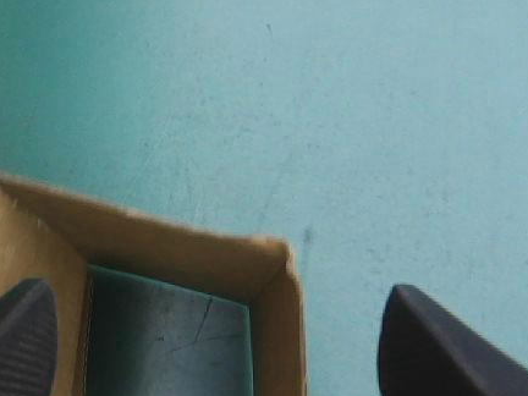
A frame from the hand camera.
1. I'm trying to aim at the cover at pixel <171, 379> — tell me the sideways and up/down shift.
You'd go 1 inch left and 7 inches down.
2. How far ahead of your fingertips is the cover at pixel <171, 379>, counting only the way the gripper faces?
About 7 inches, forward only.
